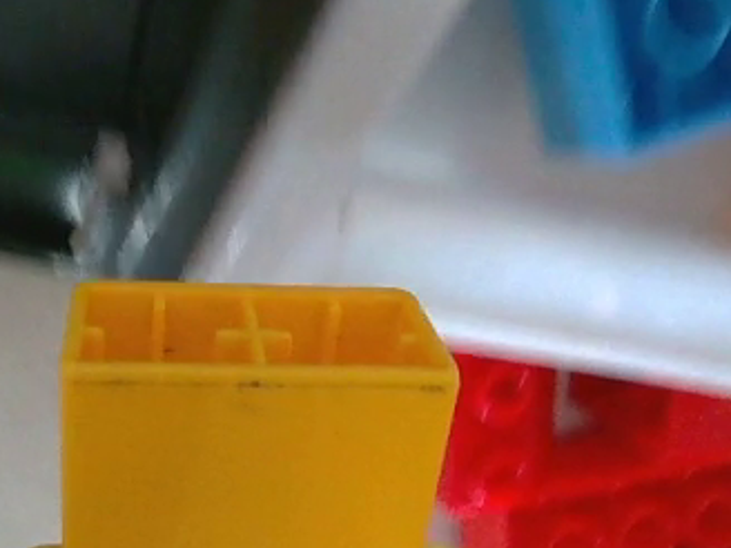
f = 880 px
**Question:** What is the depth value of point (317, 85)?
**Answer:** roughly 0.089 metres

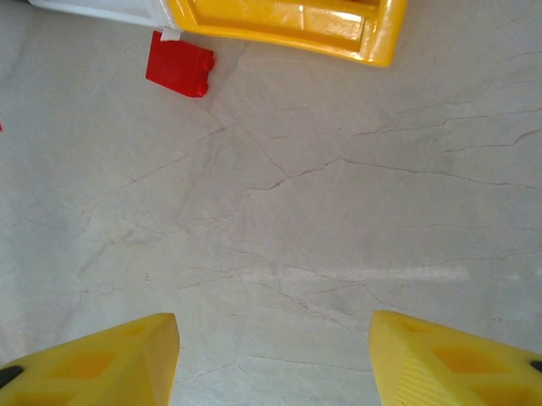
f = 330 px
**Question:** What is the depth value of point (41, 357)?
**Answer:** roughly 0.067 metres

